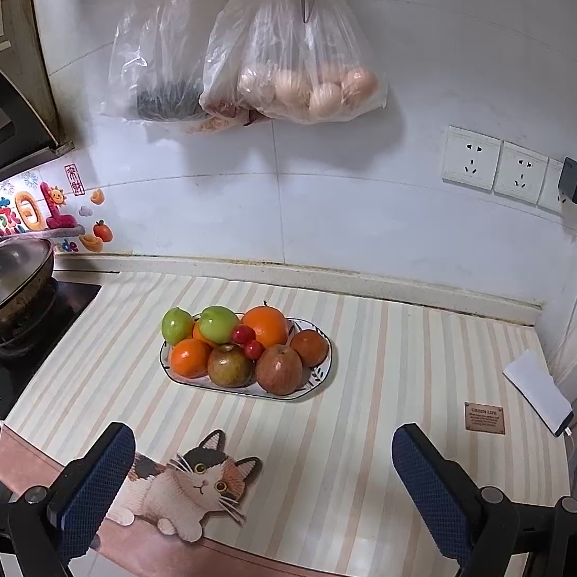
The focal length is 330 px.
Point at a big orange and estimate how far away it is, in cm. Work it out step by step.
Location: (265, 320)
Edges: (256, 336), (282, 313)
Apparent span = √((282 - 256)² + (336 - 313)²) = 35 px
True span ≈ 5.3 cm
Distance = focal length × true span / apparent span = 330 × 5.3 / 35 = 50.0 cm
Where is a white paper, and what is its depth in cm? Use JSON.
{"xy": [530, 379], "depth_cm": 40.7}
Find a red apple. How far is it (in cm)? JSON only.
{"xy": [242, 334], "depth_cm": 44.6}
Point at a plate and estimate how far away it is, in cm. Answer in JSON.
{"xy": [318, 375], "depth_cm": 46.8}
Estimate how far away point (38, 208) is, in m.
0.674
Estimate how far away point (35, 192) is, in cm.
63.4
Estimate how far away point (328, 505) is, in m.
0.353
